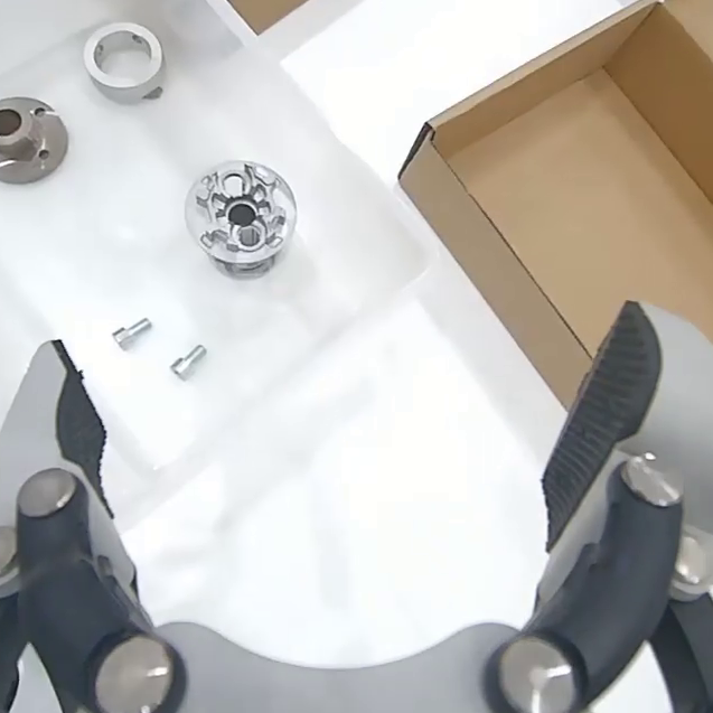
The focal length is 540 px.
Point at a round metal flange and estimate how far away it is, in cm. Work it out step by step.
Position in the image: (16, 137)
Endpoints: (18, 97), (18, 183)
Span in the image = 183 - 97 = 86 px
True span: about 5.0 cm
Depth = focal length * true span / span in the image = 540 * 5.0 / 86 = 31.4 cm
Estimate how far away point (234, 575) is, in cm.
29.4
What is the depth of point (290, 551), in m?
0.301
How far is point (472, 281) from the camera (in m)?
0.352
